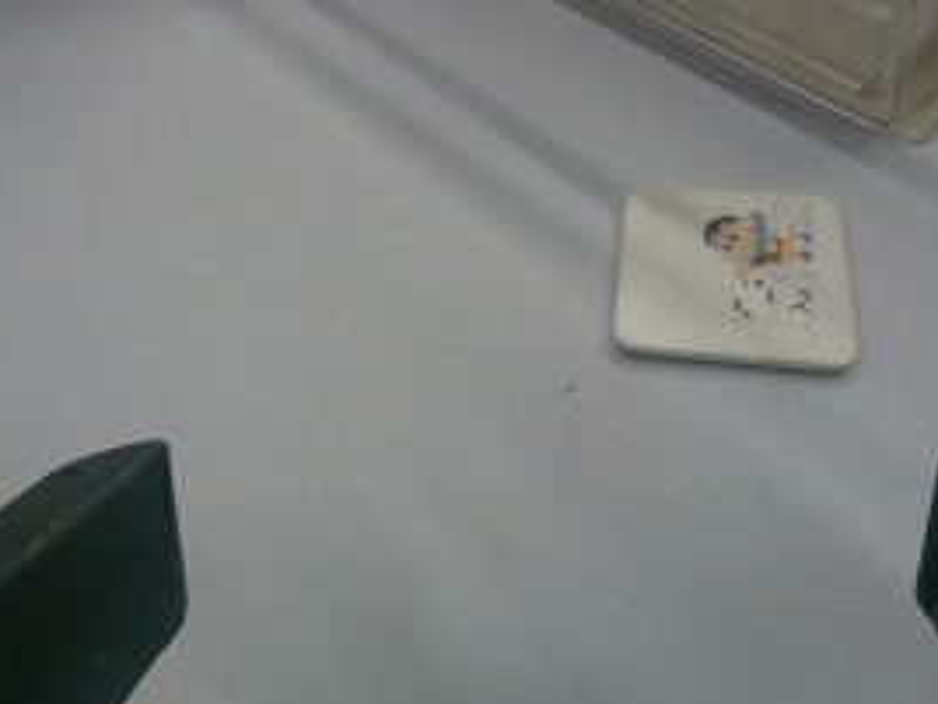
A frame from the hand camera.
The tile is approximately six centimetres in width.
